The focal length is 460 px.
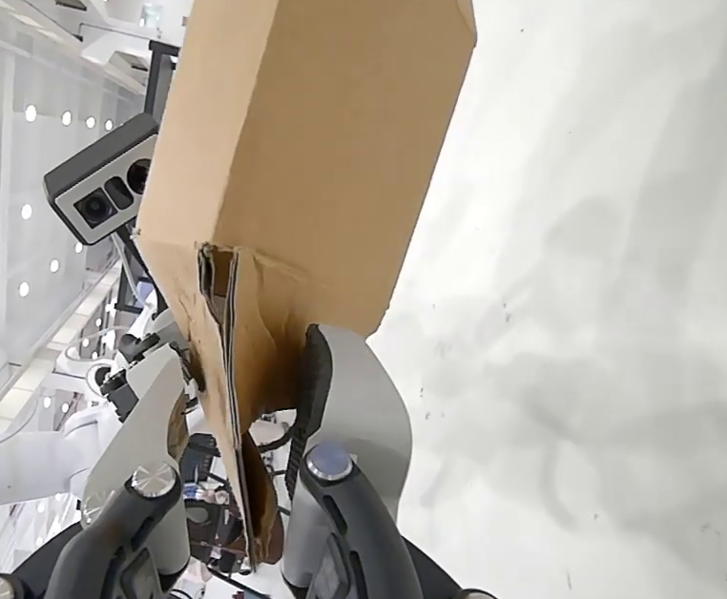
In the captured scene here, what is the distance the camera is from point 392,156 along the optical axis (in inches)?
5.43

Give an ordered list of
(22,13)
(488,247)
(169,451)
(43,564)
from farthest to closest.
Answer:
1. (22,13)
2. (488,247)
3. (169,451)
4. (43,564)

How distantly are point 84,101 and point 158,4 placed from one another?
4.922 ft

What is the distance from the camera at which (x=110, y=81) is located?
5843mm

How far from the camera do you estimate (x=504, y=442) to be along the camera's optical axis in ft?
0.865

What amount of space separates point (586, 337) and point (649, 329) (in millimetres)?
31

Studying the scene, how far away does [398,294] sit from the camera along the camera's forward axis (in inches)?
17.48

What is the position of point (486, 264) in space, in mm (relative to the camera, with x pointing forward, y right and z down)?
(328, 75, -18)

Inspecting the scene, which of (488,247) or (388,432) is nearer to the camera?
(388,432)

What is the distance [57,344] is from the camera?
493.7 centimetres

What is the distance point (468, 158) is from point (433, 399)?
0.184m

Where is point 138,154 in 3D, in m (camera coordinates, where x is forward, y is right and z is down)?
(0.221, -0.113, -0.071)

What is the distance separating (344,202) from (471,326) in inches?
8.32

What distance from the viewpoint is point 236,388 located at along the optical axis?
4.28 inches

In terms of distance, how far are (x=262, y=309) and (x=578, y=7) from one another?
0.287 m

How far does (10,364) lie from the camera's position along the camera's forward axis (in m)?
4.685

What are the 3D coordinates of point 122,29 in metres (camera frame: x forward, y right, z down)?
(5.449, -2.910, -3.303)

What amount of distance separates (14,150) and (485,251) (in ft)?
19.138

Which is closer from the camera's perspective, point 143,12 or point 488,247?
point 488,247

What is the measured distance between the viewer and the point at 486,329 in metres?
0.309

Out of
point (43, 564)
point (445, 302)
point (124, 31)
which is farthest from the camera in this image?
point (124, 31)

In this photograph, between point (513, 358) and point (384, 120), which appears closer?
point (384, 120)

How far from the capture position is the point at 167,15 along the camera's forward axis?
5.613 metres
